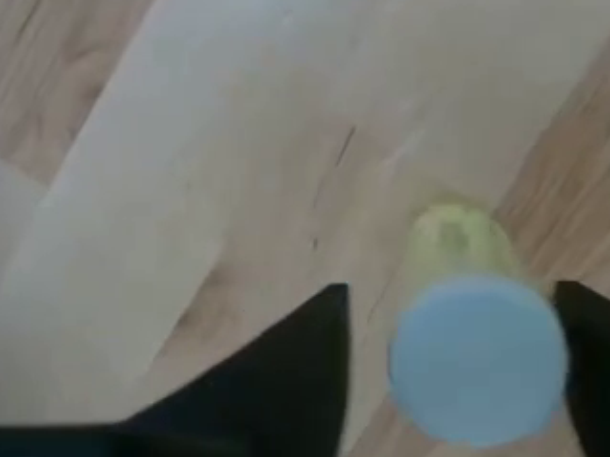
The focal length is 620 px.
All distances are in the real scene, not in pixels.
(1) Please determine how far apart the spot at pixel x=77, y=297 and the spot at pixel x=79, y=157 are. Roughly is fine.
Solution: 4 centimetres
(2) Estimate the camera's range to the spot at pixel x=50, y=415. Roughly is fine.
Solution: 20 centimetres
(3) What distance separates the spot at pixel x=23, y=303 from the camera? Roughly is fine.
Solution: 19 centimetres
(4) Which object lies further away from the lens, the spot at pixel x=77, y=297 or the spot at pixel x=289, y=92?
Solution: The spot at pixel x=77, y=297
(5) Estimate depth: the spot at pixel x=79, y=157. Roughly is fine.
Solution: 17 centimetres
